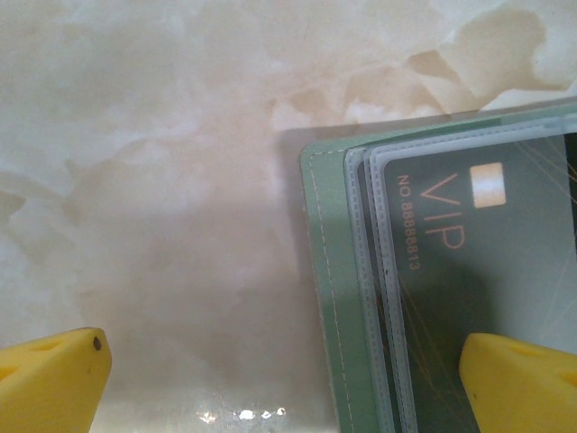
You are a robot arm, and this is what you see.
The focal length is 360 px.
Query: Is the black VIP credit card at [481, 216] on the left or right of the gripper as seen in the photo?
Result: Right.
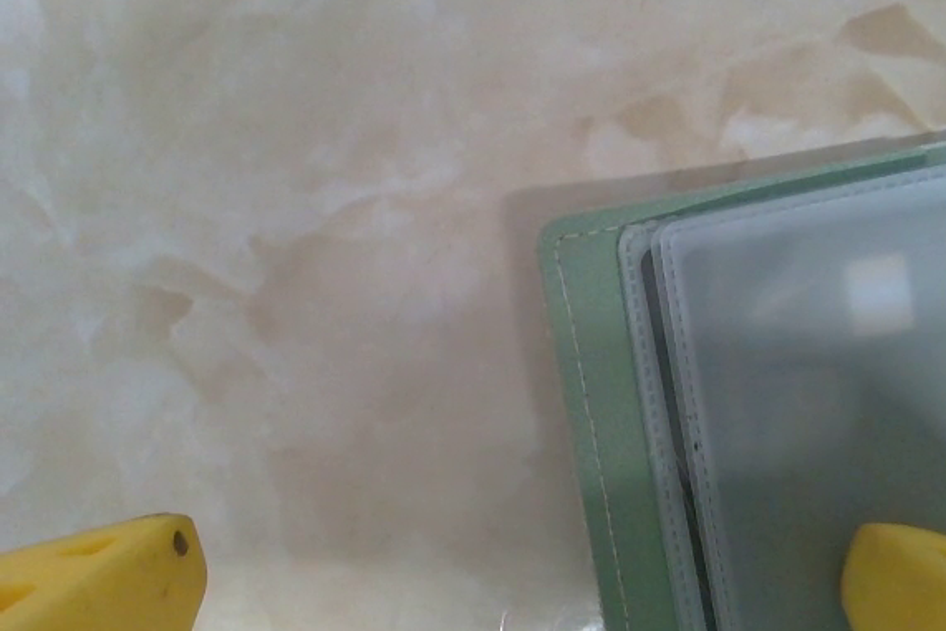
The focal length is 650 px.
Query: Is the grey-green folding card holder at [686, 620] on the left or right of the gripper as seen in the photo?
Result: Right.
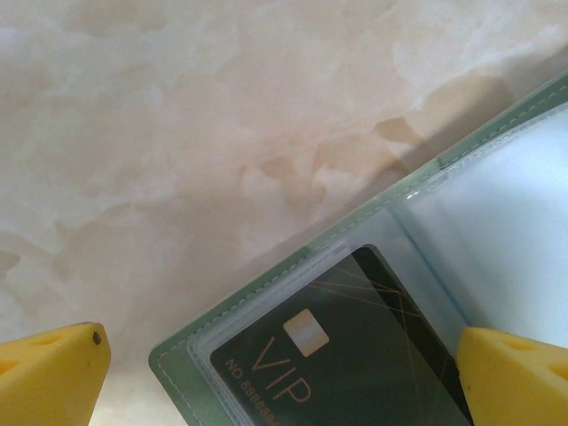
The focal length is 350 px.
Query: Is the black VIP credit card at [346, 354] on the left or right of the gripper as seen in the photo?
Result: Right.
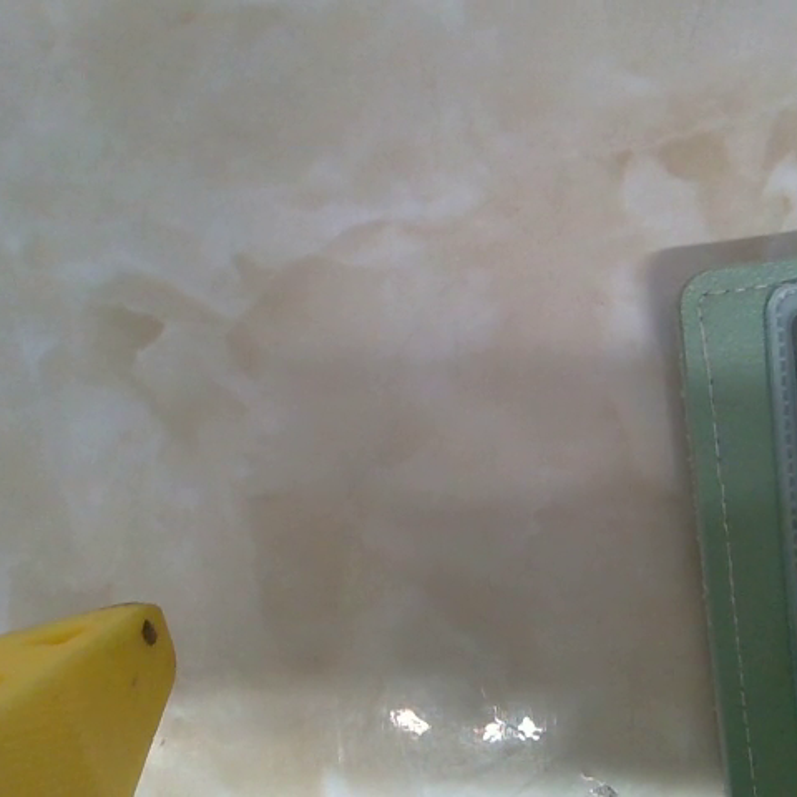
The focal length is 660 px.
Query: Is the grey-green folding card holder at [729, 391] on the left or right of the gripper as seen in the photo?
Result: Right.
